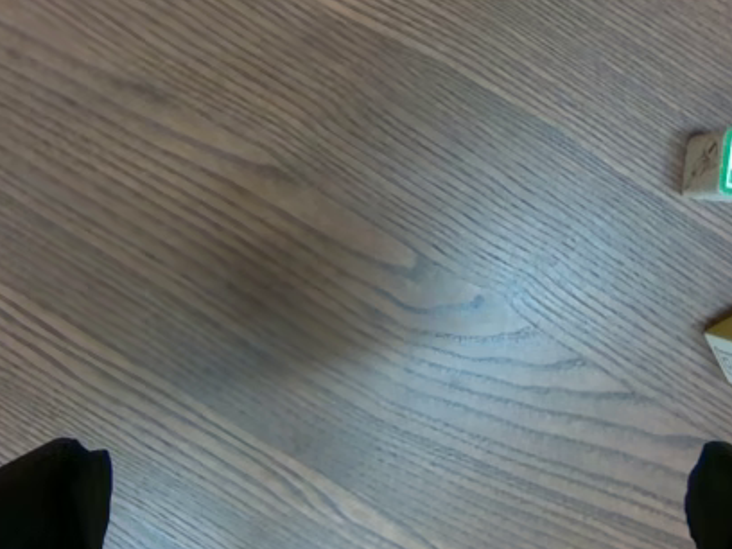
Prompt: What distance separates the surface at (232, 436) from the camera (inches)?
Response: ~11.8 inches

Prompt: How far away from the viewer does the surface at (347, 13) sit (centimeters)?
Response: ~28.7 centimeters

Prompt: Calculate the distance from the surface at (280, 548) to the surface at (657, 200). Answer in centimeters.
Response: ~26.5 centimeters

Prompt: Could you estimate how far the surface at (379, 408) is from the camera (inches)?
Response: ~11.8 inches

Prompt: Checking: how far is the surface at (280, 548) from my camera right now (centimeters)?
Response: ~30.5 centimeters

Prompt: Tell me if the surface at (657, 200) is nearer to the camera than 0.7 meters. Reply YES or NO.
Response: YES

